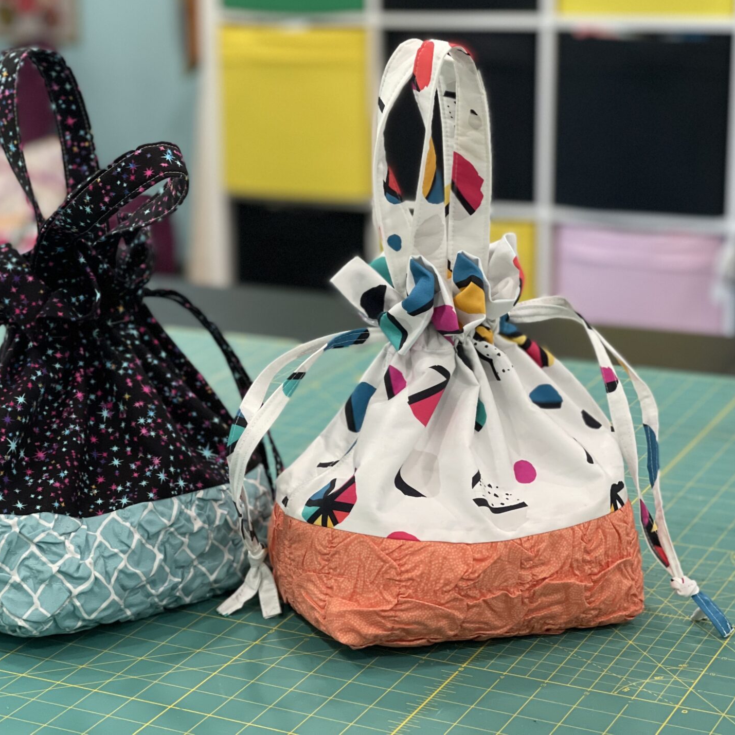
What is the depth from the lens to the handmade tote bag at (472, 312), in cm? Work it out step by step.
Edges: (432, 41), (432, 642)
True span across the view ≈ 37.3 cm
Span in pixels = 642 − 41 = 601 px
Focal length ≈ 1900 px
Depth = focal length × true span ÷ span in pixels = 1900 × 37.3 ÷ 601 = 117.9 cm
